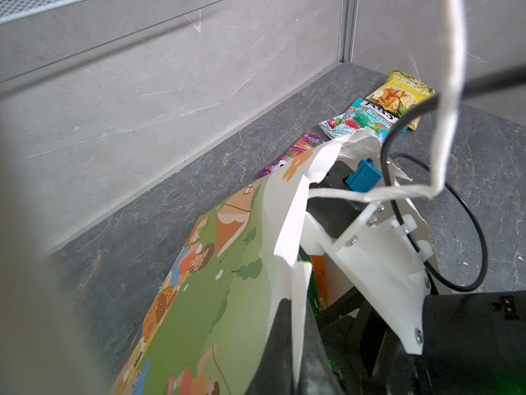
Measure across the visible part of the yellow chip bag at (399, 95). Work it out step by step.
True span ≈ 10.2 cm
Endpoints: (390, 112), (412, 76)
Apparent span = √((412 − 390)² + (112 − 76)²) = 42 px
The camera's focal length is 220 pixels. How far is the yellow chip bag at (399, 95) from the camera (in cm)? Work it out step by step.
Depth = focal length × true span ÷ apparent span = 220 × 10.2 ÷ 42 = 53.4 cm
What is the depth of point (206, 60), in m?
0.444
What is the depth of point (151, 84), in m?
0.397
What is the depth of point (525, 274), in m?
0.309
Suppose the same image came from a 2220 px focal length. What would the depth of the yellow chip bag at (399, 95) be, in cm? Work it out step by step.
Depth = focal length × true span ÷ apparent span = 2220 × 10.2 ÷ 42 = 539.1 cm
